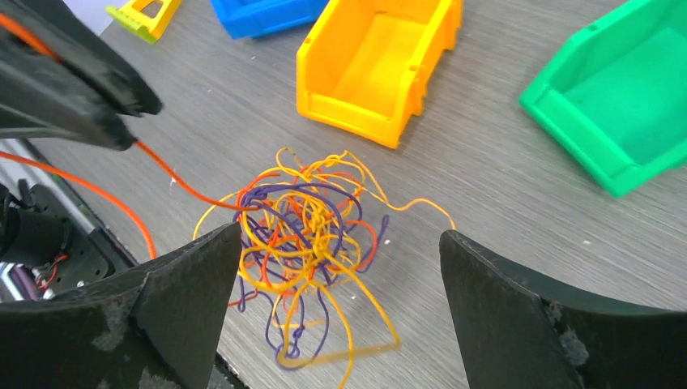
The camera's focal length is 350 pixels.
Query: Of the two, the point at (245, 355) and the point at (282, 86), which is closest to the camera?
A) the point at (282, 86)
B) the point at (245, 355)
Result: B
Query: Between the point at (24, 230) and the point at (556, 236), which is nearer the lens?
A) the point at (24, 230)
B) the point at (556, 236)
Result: B
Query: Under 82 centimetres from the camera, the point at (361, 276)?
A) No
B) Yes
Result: B
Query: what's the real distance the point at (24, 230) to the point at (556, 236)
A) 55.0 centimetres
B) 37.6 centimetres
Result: A
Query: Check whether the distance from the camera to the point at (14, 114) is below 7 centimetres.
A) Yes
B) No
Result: B
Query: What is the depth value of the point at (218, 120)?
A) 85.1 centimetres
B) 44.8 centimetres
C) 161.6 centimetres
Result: B
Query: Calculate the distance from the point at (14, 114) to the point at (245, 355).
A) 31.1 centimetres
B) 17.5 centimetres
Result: A
